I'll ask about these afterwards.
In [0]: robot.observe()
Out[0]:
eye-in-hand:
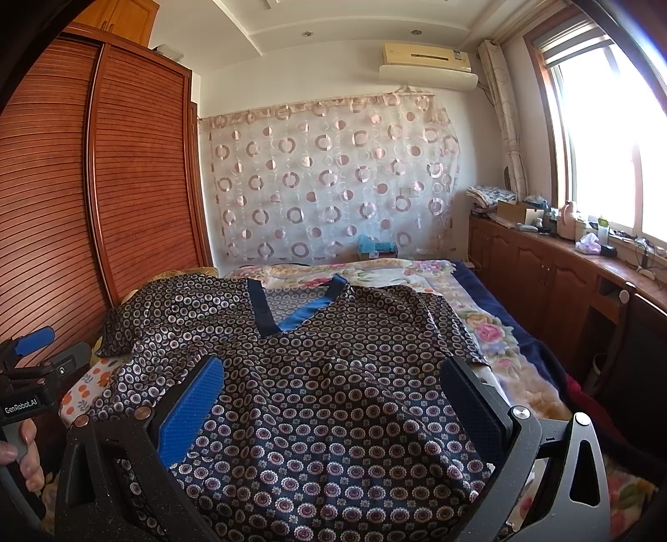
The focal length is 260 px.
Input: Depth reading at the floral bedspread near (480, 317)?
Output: ~0.923 meters
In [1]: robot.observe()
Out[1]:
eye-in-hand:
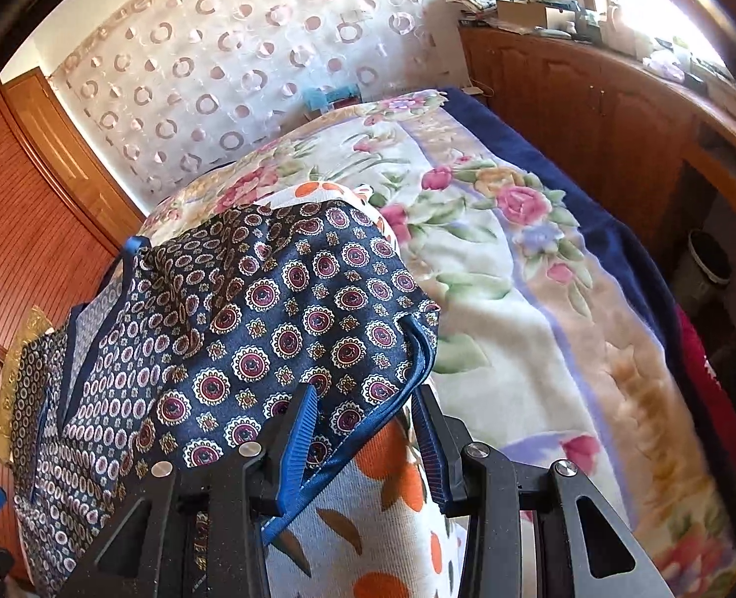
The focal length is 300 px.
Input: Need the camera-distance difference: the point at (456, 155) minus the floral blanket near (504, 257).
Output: ~0.208 meters
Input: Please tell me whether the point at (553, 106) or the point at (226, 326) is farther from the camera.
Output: the point at (553, 106)
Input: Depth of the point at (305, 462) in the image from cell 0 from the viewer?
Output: ~0.193 meters
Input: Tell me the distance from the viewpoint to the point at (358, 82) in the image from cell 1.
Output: ~1.460 meters
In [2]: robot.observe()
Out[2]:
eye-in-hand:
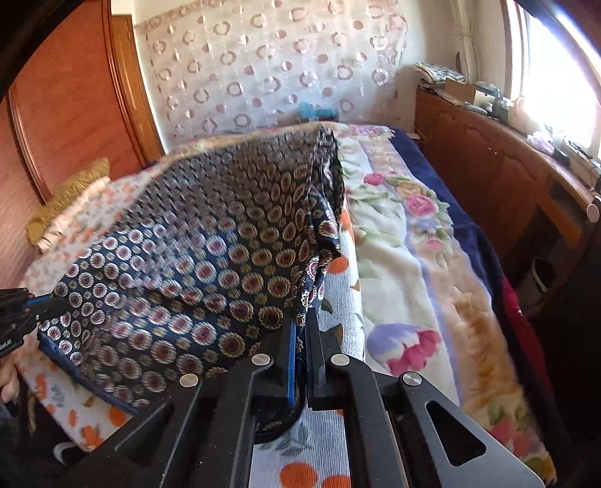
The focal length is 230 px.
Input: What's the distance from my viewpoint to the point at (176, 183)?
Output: ~0.303 meters
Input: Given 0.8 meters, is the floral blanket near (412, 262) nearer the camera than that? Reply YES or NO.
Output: YES
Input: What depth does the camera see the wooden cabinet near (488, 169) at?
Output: ~0.874 meters
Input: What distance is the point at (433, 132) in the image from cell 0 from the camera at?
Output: ~1.837 meters
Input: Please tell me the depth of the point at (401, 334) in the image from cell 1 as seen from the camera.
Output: ~0.135 meters
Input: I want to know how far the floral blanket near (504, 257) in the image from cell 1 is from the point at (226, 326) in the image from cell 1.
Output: ~0.452 meters
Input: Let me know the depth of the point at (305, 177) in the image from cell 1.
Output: ~0.815 meters
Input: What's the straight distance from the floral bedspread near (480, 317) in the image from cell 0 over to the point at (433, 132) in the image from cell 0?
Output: ~1.730 meters
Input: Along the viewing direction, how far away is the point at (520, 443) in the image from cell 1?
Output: ~0.301 meters
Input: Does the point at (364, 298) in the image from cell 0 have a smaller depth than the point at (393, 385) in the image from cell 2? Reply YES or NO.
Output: NO
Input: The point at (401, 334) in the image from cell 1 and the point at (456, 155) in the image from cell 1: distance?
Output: ~0.688 meters
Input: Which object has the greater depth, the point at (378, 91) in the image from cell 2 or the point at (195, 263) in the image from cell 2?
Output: the point at (378, 91) in the image from cell 2
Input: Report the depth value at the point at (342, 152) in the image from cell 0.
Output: ~1.991 meters
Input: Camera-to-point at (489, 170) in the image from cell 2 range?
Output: ~0.871 meters
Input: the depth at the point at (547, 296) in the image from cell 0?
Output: ~1.084 meters
